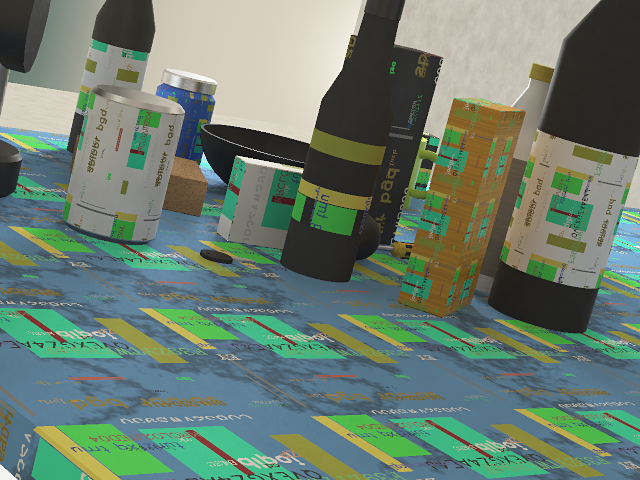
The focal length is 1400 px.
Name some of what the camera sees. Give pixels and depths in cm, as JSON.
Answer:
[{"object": "key", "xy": [223, 257], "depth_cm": 109.8}, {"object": "can", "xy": [122, 165], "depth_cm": 104.8}]

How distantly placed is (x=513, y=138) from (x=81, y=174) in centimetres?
34.9

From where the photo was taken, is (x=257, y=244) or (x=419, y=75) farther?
(x=419, y=75)

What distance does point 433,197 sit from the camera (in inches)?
43.11

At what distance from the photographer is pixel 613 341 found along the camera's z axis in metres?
1.183

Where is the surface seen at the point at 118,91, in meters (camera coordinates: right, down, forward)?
(-0.154, -0.114, 1.069)

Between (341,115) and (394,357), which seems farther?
(341,115)

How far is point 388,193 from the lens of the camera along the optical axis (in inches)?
52.32

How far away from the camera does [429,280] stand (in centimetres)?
110.2

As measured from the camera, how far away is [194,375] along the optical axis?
2.614 ft

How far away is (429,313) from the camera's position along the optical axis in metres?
1.105

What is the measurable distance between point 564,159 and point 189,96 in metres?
0.464

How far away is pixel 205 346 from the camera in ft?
2.817

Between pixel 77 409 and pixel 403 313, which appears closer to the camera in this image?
pixel 77 409

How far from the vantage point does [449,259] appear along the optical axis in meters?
1.095

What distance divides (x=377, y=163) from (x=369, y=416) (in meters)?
0.354

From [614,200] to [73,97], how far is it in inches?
212.90

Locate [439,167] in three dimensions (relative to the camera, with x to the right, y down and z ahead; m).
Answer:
(0.093, -0.057, 1.091)
